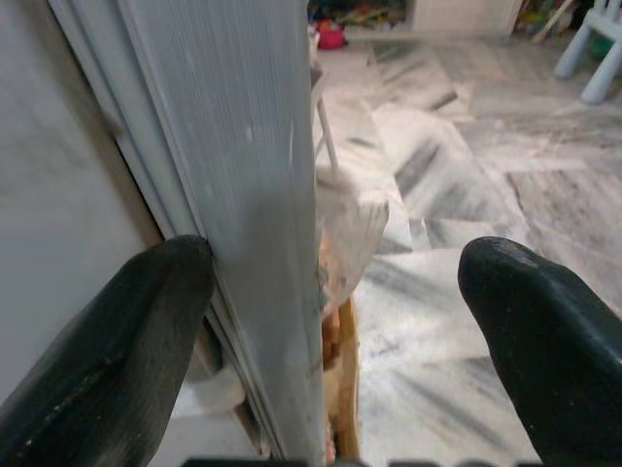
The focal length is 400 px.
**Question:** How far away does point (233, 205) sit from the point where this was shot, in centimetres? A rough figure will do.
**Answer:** 9 cm

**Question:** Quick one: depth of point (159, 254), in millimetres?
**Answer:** 80 mm

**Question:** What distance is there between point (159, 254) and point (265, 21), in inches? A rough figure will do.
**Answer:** 2 in

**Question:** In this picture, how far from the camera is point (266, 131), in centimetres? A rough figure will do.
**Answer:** 8 cm

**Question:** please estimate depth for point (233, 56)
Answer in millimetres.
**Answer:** 68 mm

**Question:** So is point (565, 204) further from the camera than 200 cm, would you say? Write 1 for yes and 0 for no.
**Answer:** 0

